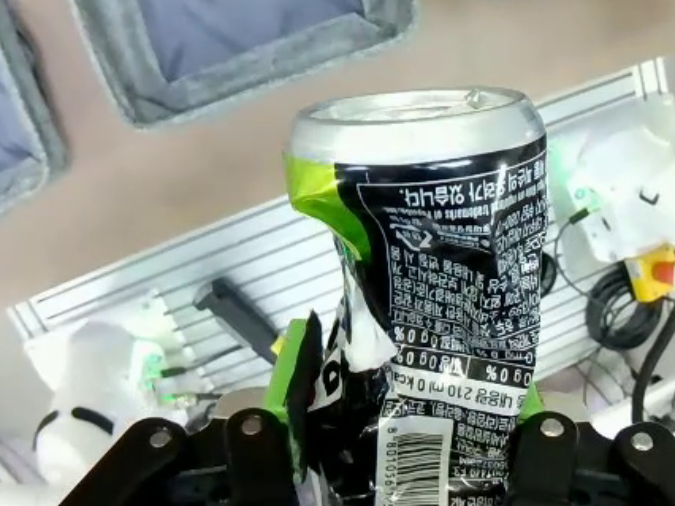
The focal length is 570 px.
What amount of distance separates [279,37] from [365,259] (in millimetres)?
486

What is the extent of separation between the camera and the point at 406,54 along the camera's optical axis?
55.8 centimetres

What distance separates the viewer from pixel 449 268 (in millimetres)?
96

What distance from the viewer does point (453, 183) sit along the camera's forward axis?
88 mm

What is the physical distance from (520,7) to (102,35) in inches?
16.63

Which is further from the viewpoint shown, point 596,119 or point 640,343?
point 640,343

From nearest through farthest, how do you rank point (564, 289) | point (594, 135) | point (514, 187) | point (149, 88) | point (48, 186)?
point (514, 187) → point (149, 88) → point (48, 186) → point (594, 135) → point (564, 289)

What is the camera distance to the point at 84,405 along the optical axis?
651 millimetres

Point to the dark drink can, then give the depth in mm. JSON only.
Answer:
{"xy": [422, 235], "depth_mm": 93}

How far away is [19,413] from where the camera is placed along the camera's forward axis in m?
1.765

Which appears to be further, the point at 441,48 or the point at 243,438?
the point at 441,48

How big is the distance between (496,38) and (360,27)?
5.87 inches

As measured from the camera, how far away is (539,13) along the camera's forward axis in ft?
1.813

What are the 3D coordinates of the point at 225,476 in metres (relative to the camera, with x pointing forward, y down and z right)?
(0.102, 0.042, -0.021)

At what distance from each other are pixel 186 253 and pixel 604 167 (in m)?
0.588

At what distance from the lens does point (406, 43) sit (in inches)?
21.80

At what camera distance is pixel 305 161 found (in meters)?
0.096

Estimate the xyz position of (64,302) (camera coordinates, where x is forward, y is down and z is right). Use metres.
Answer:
(0.781, 0.076, -0.401)
